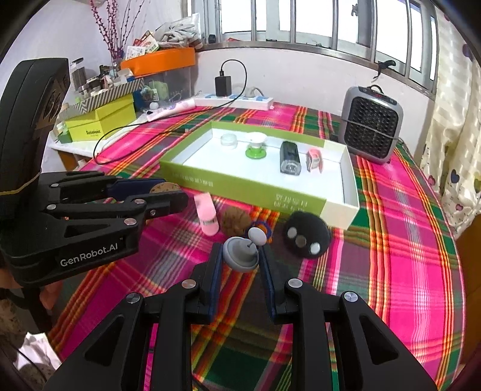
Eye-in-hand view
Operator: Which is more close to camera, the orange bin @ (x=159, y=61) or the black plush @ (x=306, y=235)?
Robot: The black plush is in front.
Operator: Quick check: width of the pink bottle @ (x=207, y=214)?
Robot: Looks like 0.7 in.
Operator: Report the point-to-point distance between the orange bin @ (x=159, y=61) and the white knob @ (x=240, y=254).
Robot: Roughly 24.5 in in a straight line.
